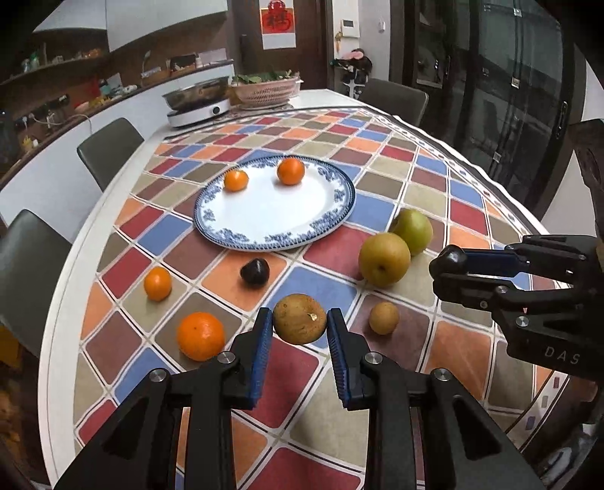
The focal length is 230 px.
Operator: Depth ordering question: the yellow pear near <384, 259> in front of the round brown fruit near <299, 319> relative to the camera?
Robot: No
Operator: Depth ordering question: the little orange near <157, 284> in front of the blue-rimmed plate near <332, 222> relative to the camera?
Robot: Yes
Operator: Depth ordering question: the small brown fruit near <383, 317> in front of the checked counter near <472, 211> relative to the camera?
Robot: Yes
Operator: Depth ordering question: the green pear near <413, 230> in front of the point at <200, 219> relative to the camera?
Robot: Yes
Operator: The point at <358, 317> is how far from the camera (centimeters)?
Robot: Roughly 19.4 centimeters from the viewpoint.
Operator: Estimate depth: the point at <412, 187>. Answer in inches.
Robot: Looks like 12.9 inches.
